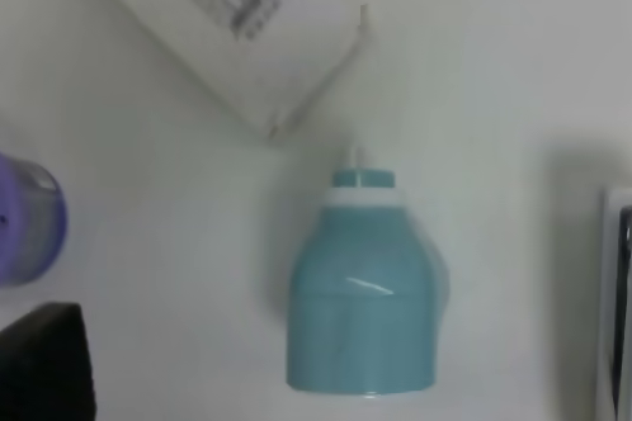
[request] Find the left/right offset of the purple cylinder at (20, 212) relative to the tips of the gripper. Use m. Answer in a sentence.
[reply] The lateral move that lines the hand up with the purple cylinder at (20, 212) is 0.16 metres to the left.
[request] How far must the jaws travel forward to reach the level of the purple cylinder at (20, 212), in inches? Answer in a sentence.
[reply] Looking down the gripper's axis, the fingertips are behind the purple cylinder at (20, 212) by 8 inches.
